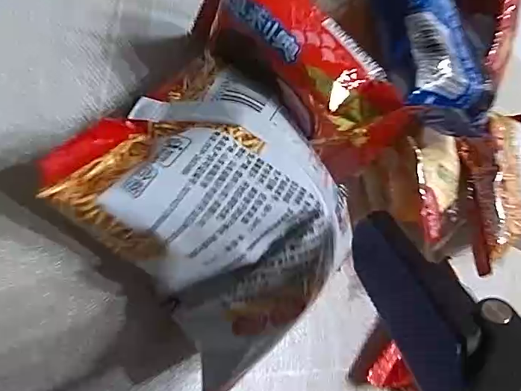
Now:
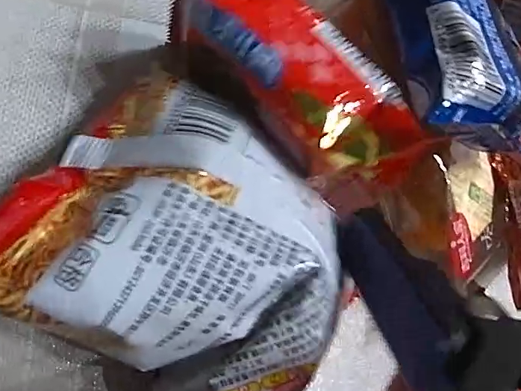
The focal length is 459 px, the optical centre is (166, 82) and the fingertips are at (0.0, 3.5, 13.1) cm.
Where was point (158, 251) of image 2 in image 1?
[201, 177]
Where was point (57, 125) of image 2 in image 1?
[96, 94]
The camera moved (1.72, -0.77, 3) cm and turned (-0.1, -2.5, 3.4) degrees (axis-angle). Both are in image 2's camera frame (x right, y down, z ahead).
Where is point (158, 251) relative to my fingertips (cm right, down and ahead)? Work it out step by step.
In image 1: (201, 177)
Lens distortion: small
Corrected for the turn = (201, 177) rotated by (0.1, 2.5, -3.4) degrees = (227, 174)
Disparity in y = 174 - 251 = -77 px
Pixels from centre = 174 - 82 = 92 px
Depth = (focal length * move down - pixels from centre * move ahead) / disparity = (459 * (-0.77) - 92 * 3) / (-77) = (-353.43 - 276) / (-77) = -629.43 / (-77) = 8.2 cm
Right of the camera ~ -0.1 cm
Down from the camera ~ 3.2 cm
Offset = (right, down, depth) - fingertips = (-0.1, 3.2, 8.2) - (0.0, 3.5, 13.1) = (-0.1, -0.3, -4.9) cm
Between the fingers? maybe
